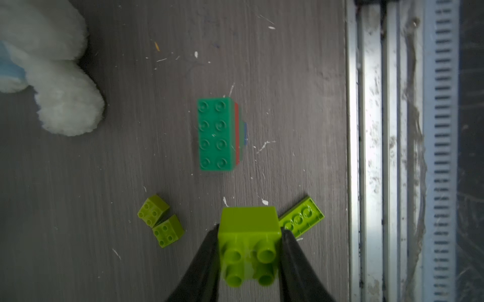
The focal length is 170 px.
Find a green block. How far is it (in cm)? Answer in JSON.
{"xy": [300, 219], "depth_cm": 23.9}
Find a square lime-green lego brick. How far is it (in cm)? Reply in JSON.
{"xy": [155, 208], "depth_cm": 25.5}
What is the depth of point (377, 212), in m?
0.233
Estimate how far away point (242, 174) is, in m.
0.253
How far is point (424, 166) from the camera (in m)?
0.220
